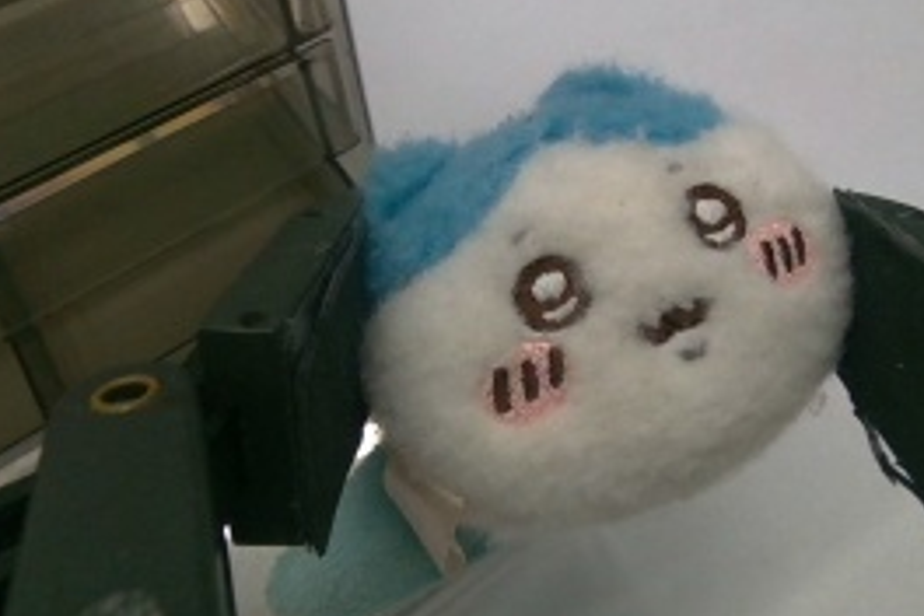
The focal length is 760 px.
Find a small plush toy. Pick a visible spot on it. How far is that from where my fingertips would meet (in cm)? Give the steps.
Where the fingertips would meet: pixel (594, 278), depth ≈ 11.2 cm
Small plush toy: pixel (603, 341), depth ≈ 7.9 cm
Ahead = object depth − fingertip depth = 7.9 − 11.2 = -3.3 cm
Right of the fingertips ≈ -0.2 cm
Down from the fingertips ≈ 0.5 cm
Distance = √(ahead² + right² + down²) = √((-3.3)² + (-0.2)² + 0.5²) = 3.3 cm
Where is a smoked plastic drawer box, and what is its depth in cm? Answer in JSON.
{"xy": [47, 113], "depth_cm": 11.2}
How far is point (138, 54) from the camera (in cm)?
11.5
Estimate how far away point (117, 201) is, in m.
0.130
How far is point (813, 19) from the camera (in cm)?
24.0
